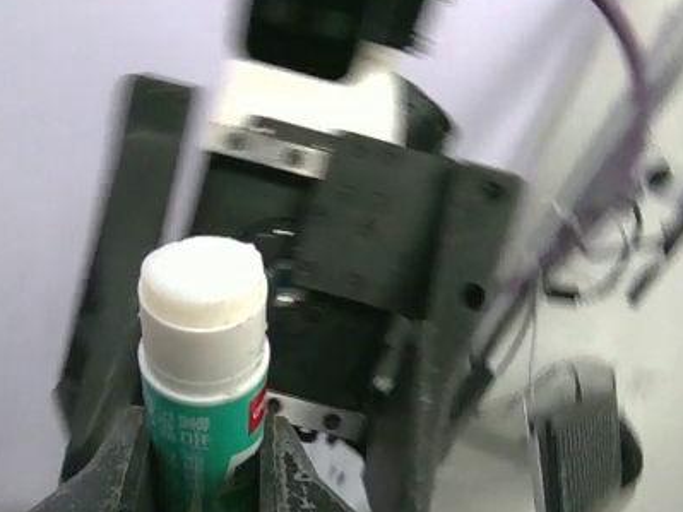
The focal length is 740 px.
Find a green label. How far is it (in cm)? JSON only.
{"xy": [202, 435], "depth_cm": 10.8}
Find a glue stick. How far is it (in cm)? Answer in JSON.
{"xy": [202, 278], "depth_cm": 9.5}
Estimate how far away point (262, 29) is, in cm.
22.9
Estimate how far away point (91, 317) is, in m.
0.209
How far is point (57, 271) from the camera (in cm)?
73.1
